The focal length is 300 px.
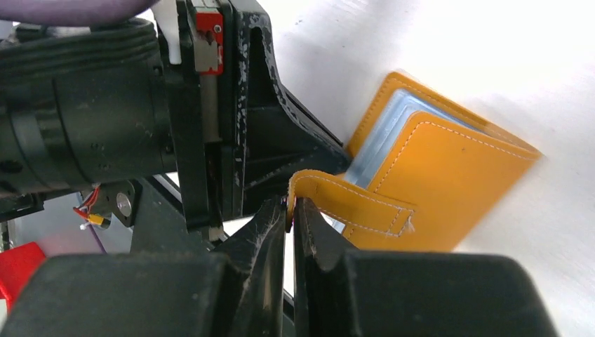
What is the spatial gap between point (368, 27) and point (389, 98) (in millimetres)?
43

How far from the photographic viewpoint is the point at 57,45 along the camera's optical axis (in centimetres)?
9.5

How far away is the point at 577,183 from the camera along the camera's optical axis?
141mm

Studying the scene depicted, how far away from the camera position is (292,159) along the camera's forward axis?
0.502 ft

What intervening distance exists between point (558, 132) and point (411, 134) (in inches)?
2.97

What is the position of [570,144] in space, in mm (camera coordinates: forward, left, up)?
(139, -128, 10)

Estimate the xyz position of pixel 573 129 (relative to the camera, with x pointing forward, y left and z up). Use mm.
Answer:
(138, -128, 17)

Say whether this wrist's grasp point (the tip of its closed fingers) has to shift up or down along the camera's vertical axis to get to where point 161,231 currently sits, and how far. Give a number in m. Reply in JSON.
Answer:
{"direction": "down", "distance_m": 0.055}

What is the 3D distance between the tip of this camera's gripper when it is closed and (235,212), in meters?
0.027

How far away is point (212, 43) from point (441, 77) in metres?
0.126

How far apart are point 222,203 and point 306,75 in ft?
0.369

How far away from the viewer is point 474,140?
0.130 meters

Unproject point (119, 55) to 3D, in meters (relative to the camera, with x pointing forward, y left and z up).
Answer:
(0.101, 0.059, 0.038)

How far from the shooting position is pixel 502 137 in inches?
5.86

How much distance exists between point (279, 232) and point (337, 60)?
0.417 ft

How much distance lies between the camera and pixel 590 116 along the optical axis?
134 millimetres

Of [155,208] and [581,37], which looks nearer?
[581,37]

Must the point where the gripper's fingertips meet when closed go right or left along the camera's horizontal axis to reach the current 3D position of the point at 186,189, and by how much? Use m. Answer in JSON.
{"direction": "left", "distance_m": 0.039}

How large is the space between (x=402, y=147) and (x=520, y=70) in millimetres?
73

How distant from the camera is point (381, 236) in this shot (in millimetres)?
155

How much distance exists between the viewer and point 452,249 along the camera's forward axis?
0.168 metres

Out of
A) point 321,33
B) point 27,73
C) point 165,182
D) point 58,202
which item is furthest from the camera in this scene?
point 58,202

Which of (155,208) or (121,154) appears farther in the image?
(155,208)

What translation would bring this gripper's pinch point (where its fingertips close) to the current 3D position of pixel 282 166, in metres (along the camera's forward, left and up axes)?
(0.002, 0.004, 0.018)

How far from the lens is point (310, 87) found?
0.671 ft

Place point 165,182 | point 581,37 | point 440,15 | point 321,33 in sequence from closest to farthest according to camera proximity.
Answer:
1. point 581,37
2. point 440,15
3. point 321,33
4. point 165,182

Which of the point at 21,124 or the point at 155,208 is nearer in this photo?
the point at 21,124
